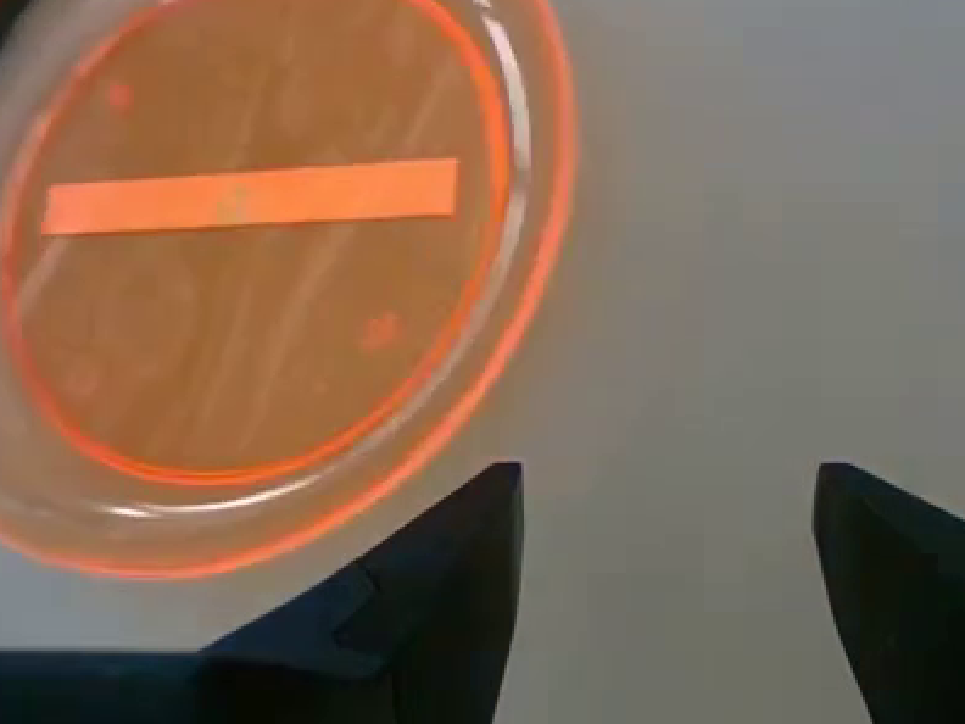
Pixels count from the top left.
Query: Teleop check — nudging the hand 10 centimeters forward, would it still be short of the orange plate located at x=271, y=313?
Result: No
Query: wrist camera vertical offset from the gripper's centerline to the orange plate located at x=271, y=313
Result: The end-effector-frame vertical offset from the gripper line to the orange plate located at x=271, y=313 comes out to 0.7 centimeters up.
Query: Test item: indicate whether the orange plate located at x=271, y=313 is located left or right of the gripper.
Result: To grasp the orange plate located at x=271, y=313, the jaws have to slide left.
